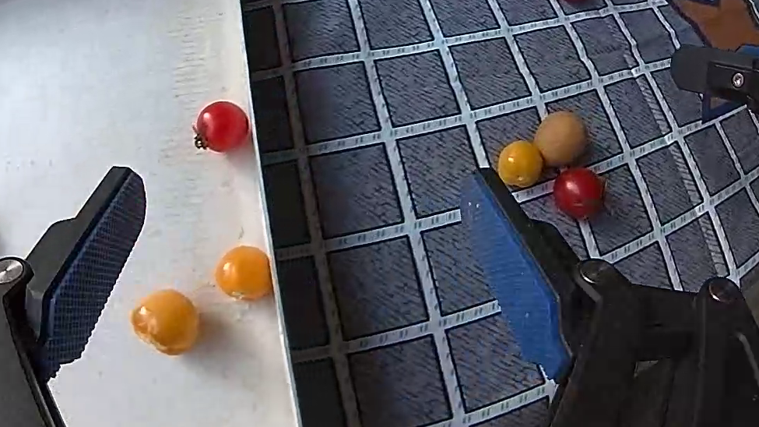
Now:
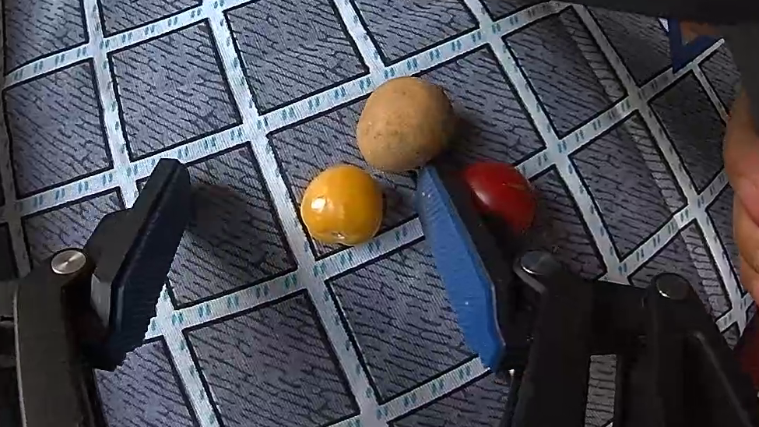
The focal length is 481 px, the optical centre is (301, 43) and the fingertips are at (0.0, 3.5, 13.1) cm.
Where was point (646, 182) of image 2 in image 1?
[679, 183]
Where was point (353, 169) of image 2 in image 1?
[529, 142]
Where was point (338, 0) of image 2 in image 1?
[513, 51]
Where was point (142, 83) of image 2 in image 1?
[399, 82]
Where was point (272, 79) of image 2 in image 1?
[478, 91]
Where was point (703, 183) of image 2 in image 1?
[714, 191]
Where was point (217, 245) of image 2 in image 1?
[444, 181]
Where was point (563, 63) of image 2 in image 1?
[636, 106]
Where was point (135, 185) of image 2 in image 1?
[394, 142]
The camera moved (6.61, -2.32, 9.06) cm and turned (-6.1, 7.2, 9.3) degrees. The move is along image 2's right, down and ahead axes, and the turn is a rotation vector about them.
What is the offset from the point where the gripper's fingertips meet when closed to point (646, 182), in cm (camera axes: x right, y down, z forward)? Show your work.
Same point in image 1: (679, 183)
Lens distortion: large, but it mostly cancels out here
With the camera's turn undone = (679, 183) rotated by (6.1, -7.2, -9.3) degrees = (596, 68)
Shift in y = 68 − 182 = -114 px
Pixels from centre = 68 − 43 = 25 px
Depth = (focal length × move down − pixels from centre × move ahead) / shift = (481 × (-2.32) − 25 × 9.06) / (-114) = (-1115.92 − 226.5) / (-114) = -1342.42 / (-114) = 11.8 cm
Right of the camera ≈ 10.8 cm
Down from the camera ≈ 4.4 cm
From the fingertips = (right, down, depth) − fingertips = (10.8, 4.4, 11.8) − (0.0, 3.5, 13.1) = (10.8, 0.9, -1.3) cm
Between the fingers? no
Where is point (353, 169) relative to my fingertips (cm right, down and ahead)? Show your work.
Same point in image 1: (529, 142)
Lens distortion: large, but it mostly cancels out here
With the camera's turn undone = (529, 142) rotated by (6.1, -7.2, -9.3) degrees = (465, 55)
Shift in y = 55 − 169 = -114 px
Pixels from centre = 55 − 43 = 12 px
Depth = (focal length × move down − pixels from centre × move ahead) / shift = (481 × (-2.32) − 12 × 9.06) / (-114) = (-1115.92 − 108.72) / (-114) = -1224.64 / (-114) = 10.7 cm
Right of the camera = (x − centre x) × depth / focal length = (353 − 301) × 10.7 / 481 = 1.2 cm
Down from the camera = (y − centre y) × depth / focal length = (169 − 43) × 10.7 / 481 = 2.8 cm
From the fingertips = (right, down, depth) − fingertips = (1.2, 2.8, 10.7) − (0.0, 3.5, 13.1) = (1.2, -0.7, -2.4) cm
Between the fingers? maybe
